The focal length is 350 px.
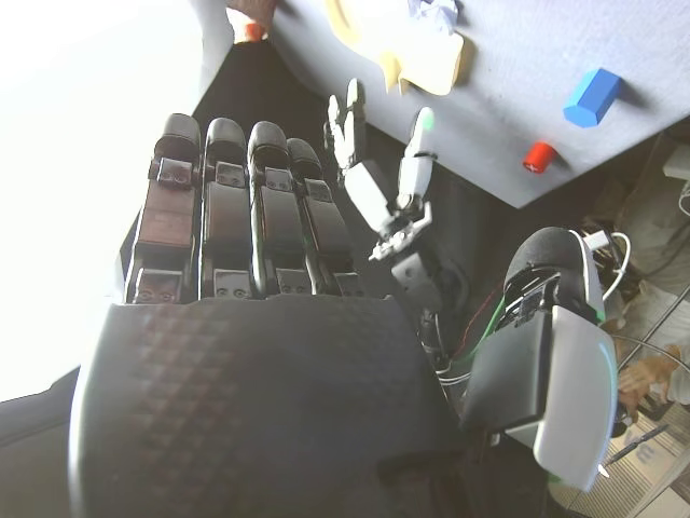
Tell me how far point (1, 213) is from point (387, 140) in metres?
0.714

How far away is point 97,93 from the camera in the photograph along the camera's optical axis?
44.7cm

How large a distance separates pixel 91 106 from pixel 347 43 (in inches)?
14.25

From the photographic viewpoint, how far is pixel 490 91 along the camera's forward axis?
0.406 m

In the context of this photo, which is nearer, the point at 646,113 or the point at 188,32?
the point at 646,113

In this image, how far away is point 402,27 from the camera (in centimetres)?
37.0

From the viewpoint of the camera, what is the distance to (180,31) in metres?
0.480

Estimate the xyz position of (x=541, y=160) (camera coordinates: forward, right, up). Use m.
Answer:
(0.447, 0.259, 0.156)

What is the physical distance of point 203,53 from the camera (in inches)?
20.66

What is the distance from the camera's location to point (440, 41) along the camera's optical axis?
1.167 feet

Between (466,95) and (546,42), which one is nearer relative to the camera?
(546,42)

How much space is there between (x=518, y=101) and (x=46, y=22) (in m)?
0.555

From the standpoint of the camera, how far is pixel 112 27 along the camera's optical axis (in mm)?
417

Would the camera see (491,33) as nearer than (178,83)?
Yes

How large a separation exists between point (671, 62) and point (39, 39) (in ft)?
2.043

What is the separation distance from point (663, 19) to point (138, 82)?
0.589 m

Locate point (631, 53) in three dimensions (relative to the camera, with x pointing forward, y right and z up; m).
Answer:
(0.247, 0.219, 0.173)

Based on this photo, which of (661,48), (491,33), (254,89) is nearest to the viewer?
(661,48)

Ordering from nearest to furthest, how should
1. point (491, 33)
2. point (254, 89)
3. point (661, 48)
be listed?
point (661, 48)
point (491, 33)
point (254, 89)

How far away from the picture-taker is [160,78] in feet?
1.637

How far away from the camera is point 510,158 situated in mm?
547

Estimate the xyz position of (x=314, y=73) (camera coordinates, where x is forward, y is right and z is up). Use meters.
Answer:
(0.677, -0.065, 0.408)

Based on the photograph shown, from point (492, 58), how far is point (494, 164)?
0.290m
